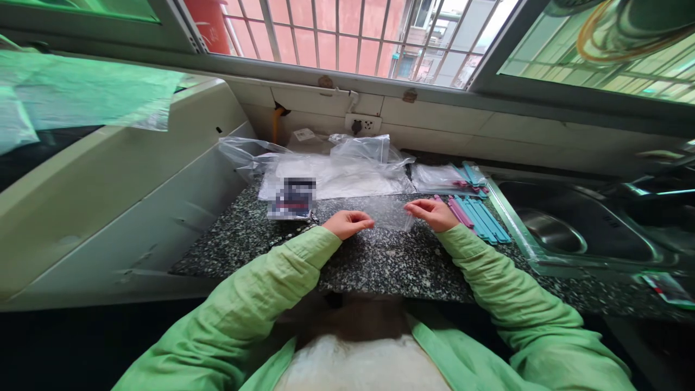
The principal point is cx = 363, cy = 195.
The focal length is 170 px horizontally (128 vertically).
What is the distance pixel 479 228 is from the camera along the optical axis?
1.307 feet

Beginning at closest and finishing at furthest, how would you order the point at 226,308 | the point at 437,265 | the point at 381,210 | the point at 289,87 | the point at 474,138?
the point at 226,308, the point at 437,265, the point at 381,210, the point at 289,87, the point at 474,138

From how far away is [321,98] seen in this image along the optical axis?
618mm

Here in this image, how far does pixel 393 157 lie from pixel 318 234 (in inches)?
16.29

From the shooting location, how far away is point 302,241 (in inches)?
10.67

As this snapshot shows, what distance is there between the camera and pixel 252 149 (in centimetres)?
50.3

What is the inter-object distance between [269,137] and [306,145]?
0.135 meters

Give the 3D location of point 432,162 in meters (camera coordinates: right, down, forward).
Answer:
(0.242, -0.153, 0.600)

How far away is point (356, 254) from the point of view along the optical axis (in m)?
0.333

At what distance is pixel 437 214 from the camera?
11.86 inches

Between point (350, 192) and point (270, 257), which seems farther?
point (350, 192)

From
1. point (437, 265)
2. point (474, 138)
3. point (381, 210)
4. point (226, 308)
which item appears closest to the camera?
point (226, 308)

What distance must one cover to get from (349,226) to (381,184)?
0.229 meters

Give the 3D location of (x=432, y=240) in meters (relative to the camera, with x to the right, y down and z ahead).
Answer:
(0.150, 0.131, 0.375)

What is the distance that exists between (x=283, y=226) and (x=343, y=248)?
0.465 ft

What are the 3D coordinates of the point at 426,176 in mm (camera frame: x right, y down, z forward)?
(184, -76, 505)

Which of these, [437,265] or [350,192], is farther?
[350,192]

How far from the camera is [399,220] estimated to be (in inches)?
15.90

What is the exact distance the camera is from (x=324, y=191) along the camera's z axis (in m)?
0.440

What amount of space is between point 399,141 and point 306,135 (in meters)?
0.322

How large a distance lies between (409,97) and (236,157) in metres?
0.517

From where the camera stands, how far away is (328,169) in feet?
1.595

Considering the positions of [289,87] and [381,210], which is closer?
[381,210]
